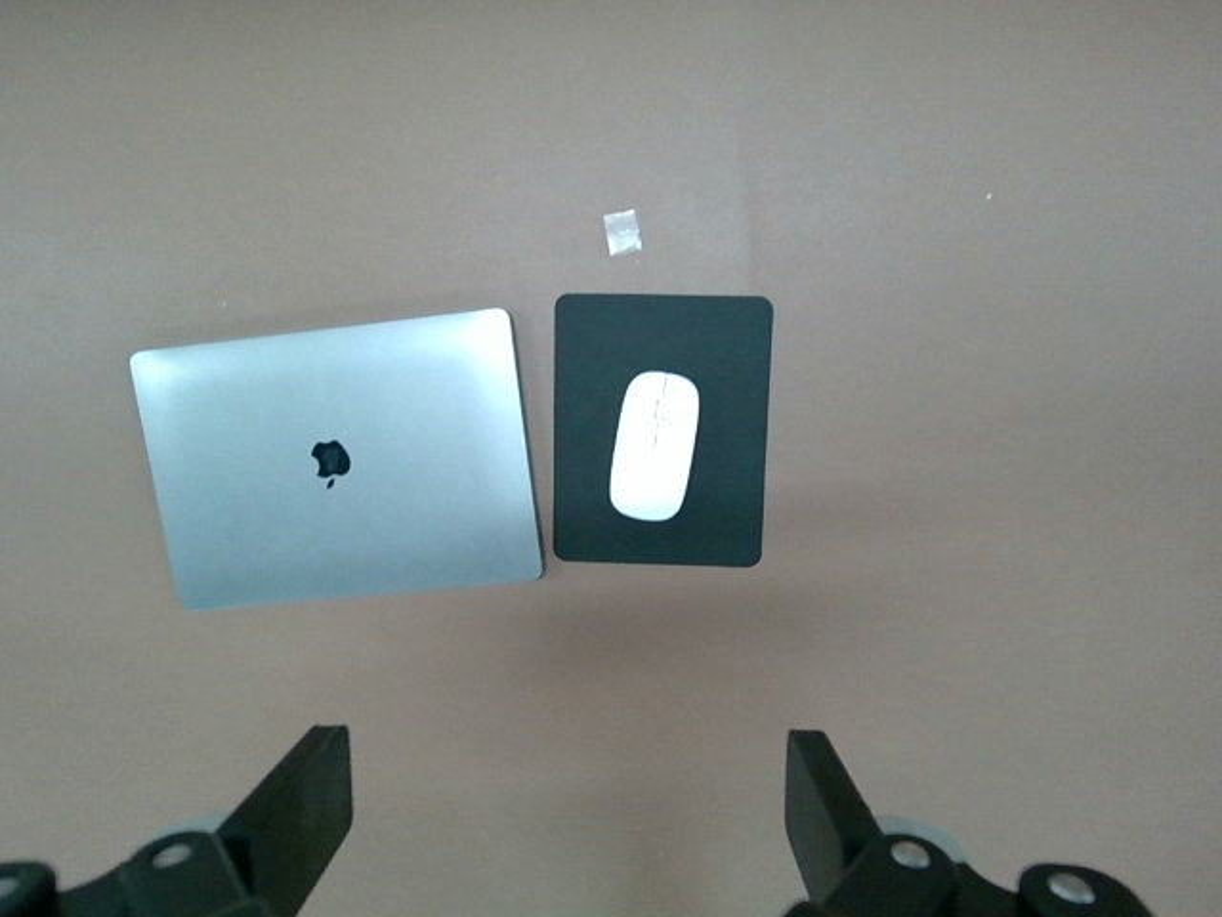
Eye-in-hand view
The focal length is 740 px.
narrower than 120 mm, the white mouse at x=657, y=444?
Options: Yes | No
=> Yes
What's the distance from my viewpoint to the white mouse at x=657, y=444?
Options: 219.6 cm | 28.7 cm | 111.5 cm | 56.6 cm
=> 56.6 cm
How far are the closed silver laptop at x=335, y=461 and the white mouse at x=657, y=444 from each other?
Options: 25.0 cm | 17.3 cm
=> 25.0 cm
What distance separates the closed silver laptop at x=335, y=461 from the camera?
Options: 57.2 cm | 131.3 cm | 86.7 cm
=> 57.2 cm
